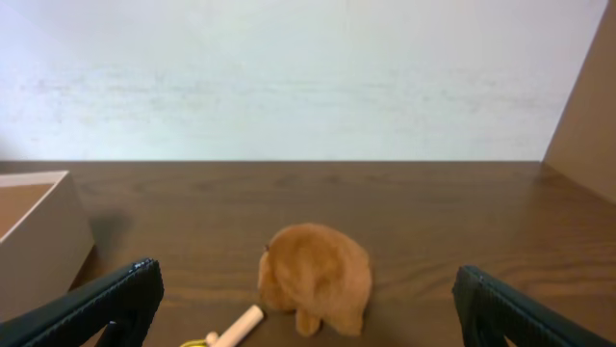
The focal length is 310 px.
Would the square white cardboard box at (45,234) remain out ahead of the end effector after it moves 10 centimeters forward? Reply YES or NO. YES
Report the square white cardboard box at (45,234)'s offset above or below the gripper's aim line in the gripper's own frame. 10.4 centimeters down
